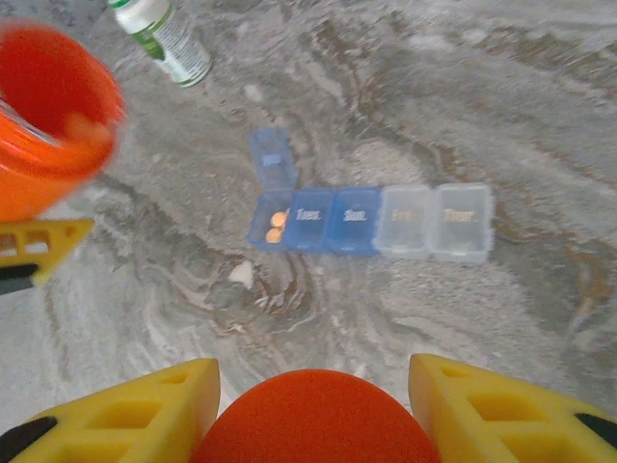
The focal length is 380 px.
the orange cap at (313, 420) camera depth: 2.7 inches
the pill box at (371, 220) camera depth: 8.5 inches
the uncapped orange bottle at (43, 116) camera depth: 4.9 inches
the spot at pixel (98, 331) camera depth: 11.6 inches
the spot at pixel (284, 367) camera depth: 8.6 inches
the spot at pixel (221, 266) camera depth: 10.7 inches
